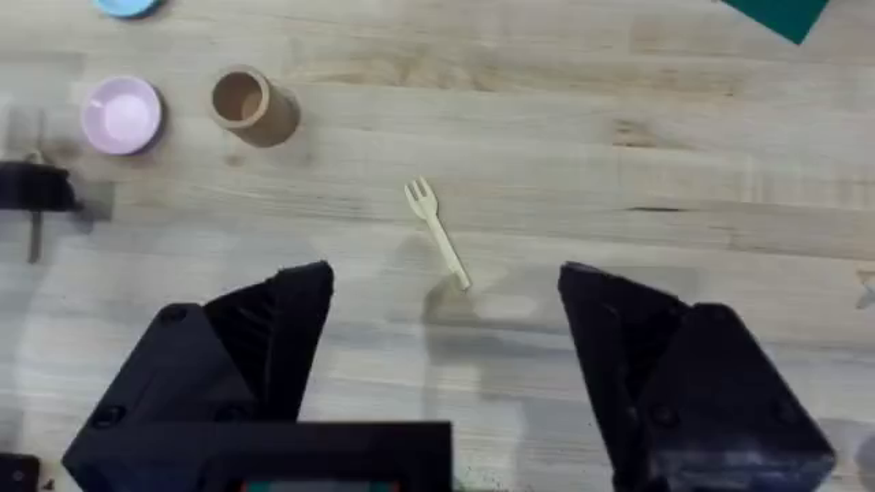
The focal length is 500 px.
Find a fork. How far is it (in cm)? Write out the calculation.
Position in the image: (438, 234)
Endpoints: (414, 181), (460, 289)
Apparent size = √((460 - 414)² + (289 - 181)²) = 117 px
True size ≈ 11.1 cm
Depth = focal length · true size / apparent size = 500 · 11.1 / 117 = 47.4 cm
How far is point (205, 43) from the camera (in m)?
0.500
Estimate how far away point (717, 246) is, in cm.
45.5
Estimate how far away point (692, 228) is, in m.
0.458
